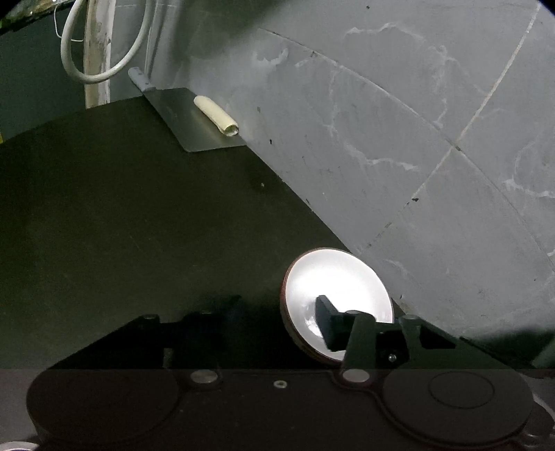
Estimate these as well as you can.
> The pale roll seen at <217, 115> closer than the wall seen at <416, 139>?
No
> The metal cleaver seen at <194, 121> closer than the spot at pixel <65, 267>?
No
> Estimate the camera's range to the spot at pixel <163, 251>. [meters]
0.190 meters
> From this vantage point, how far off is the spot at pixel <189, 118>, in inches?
11.9 inches
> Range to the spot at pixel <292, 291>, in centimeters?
16.9 centimeters
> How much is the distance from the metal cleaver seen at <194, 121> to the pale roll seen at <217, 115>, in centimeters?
3.1 centimeters
